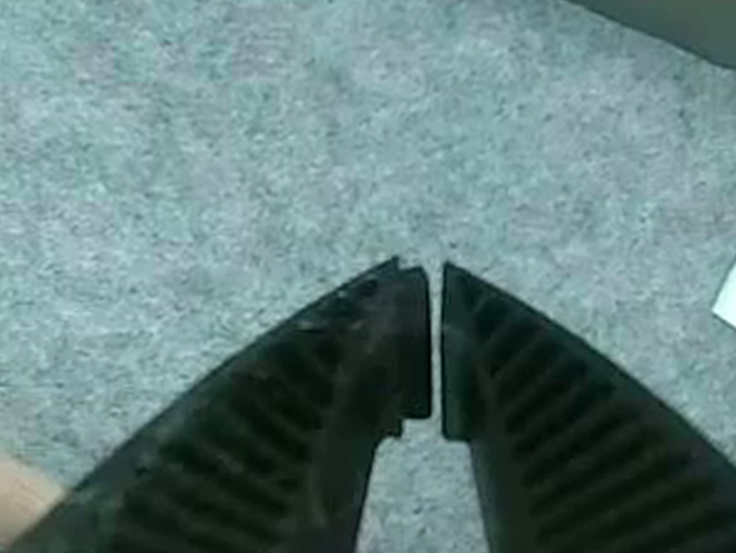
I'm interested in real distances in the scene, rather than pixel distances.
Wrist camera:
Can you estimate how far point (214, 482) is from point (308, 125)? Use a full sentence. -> The segment joining point (308, 125) and point (214, 482) has a length of 13.7 centimetres.
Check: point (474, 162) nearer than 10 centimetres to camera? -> No
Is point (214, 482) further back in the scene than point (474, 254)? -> No
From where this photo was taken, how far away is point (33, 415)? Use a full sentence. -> From the lens, point (33, 415) is about 26.4 centimetres away.
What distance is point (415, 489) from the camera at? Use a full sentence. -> Point (415, 489) lies at roughly 27.0 centimetres from the camera.
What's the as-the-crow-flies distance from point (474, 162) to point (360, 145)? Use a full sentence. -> In the real scene, point (474, 162) and point (360, 145) are separated by 2.4 centimetres, point to point.
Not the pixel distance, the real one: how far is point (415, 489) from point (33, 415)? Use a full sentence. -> Point (33, 415) lies at a distance from point (415, 489) of about 8.7 centimetres.
